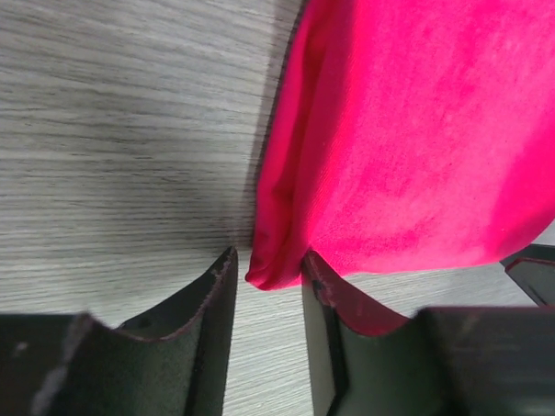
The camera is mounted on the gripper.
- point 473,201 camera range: 20.2 cm.
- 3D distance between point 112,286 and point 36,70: 7.4 cm.
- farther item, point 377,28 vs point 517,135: Point 517,135.
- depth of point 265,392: 20.9 cm.
